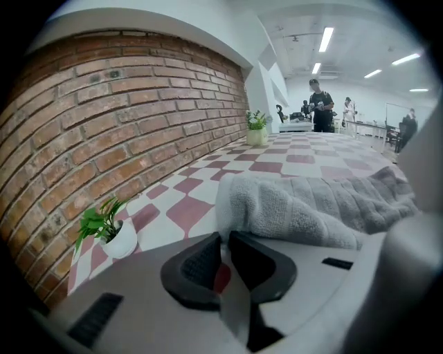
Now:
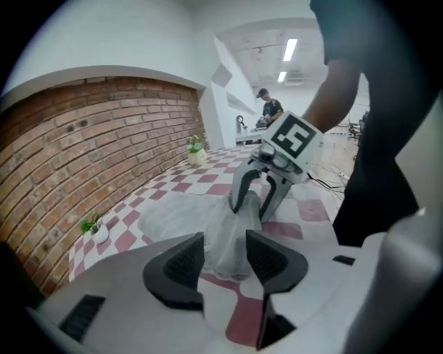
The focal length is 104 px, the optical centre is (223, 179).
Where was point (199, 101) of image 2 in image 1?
[245, 82]
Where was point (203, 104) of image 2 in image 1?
[248, 85]
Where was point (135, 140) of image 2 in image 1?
[181, 105]
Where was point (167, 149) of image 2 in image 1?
[216, 126]
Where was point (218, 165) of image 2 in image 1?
[296, 146]
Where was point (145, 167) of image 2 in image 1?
[192, 142]
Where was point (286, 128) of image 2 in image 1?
moved
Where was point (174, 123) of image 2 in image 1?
[223, 97]
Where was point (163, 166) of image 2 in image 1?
[211, 145]
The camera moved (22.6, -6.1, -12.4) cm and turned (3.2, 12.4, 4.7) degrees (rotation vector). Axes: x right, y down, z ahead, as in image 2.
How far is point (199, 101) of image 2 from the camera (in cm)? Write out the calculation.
Match in image 1: (245, 82)
Lens distortion: too large to triangulate
Depth by eye ≈ 100.8 cm
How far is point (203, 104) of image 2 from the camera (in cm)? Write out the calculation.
Match in image 1: (248, 85)
Lens distortion: too large to triangulate
Depth by eye ≈ 101.5 cm
